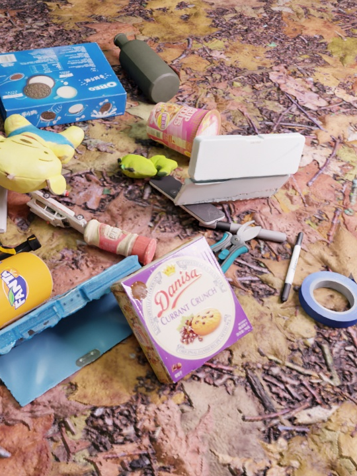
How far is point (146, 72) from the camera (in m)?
1.21
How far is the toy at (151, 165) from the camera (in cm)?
105.4
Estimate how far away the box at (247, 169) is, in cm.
95.6
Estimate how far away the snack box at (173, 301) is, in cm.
80.2
